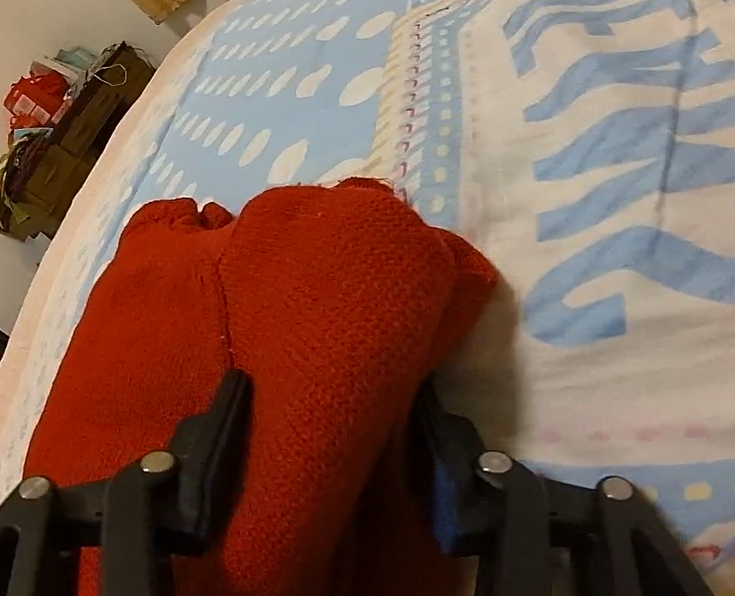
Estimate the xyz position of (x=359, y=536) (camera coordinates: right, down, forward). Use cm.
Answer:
(-0.1, 5.6, 9.0)

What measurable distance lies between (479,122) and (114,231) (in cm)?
40.2

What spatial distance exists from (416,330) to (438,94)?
0.425 ft

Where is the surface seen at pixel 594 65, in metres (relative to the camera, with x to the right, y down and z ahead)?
(0.088, -0.084, 0.127)

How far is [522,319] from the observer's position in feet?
0.37

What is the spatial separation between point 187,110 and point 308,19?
0.675 feet

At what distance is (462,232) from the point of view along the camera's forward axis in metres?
0.14

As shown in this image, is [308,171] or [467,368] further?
[308,171]

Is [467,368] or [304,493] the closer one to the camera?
[304,493]

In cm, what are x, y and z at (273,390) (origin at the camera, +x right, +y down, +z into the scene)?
(-2.0, 2.1, 9.2)

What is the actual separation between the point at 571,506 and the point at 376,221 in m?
0.08

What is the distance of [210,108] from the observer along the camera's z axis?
15.62 inches

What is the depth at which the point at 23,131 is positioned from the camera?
156.7cm

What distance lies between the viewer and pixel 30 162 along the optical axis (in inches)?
53.68

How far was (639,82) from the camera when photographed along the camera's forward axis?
112 mm

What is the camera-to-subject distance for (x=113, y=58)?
1.75 meters

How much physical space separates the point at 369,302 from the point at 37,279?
87.1cm

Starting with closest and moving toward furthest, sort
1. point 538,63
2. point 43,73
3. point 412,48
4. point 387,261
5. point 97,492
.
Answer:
point 97,492 → point 387,261 → point 538,63 → point 412,48 → point 43,73

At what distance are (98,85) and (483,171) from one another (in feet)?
7.71

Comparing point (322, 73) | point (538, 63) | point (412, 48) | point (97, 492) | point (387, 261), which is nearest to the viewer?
point (97, 492)

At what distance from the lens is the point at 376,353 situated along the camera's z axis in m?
0.09

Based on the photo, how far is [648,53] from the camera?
0.11m
